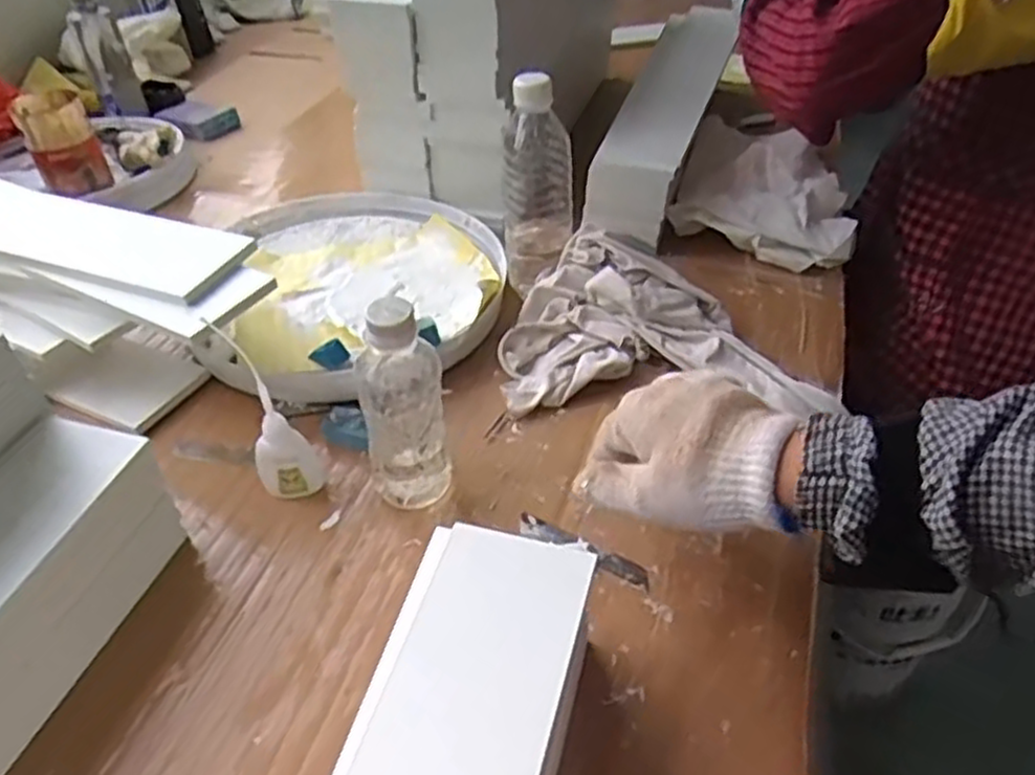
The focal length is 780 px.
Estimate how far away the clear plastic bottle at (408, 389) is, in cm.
52.8
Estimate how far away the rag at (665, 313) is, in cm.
67.3
